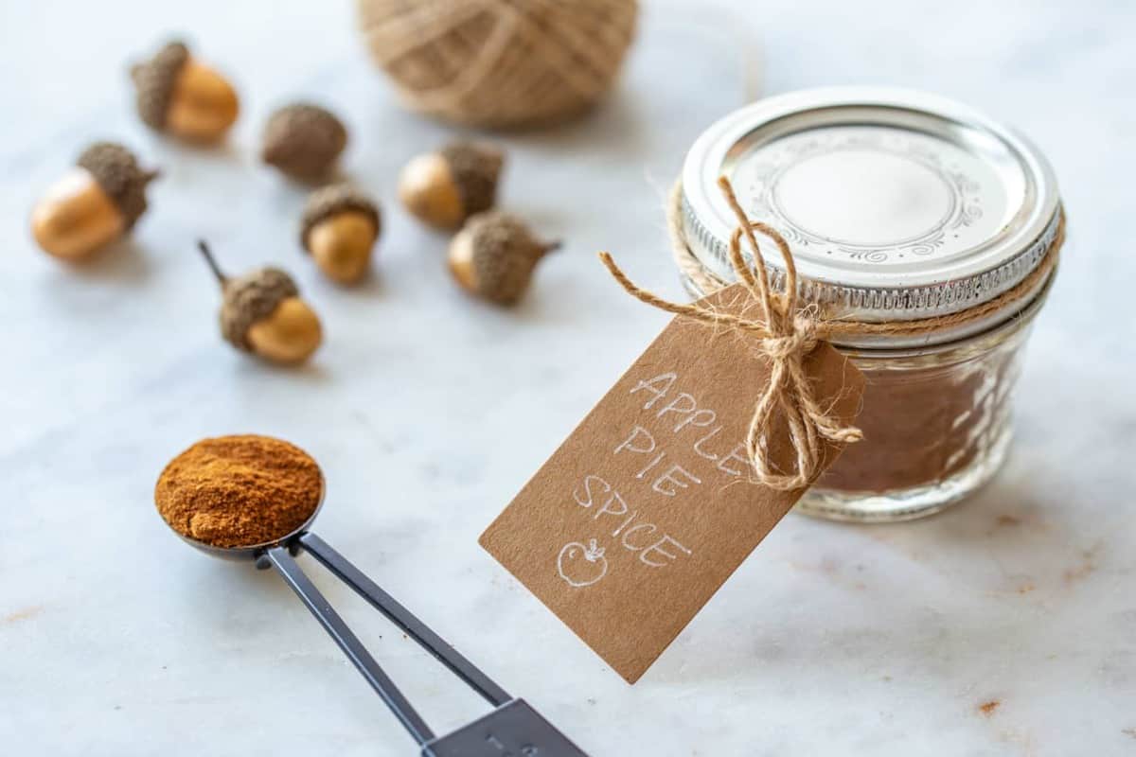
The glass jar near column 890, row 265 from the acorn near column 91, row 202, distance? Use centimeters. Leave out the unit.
19.5
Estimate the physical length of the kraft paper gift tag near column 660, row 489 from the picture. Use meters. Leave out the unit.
0.064
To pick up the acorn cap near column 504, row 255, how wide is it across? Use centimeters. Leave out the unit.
1.8
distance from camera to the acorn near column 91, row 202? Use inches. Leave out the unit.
18.0
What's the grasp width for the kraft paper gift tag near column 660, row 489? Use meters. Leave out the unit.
0.035
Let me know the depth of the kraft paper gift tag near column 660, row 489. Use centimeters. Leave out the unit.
35.2
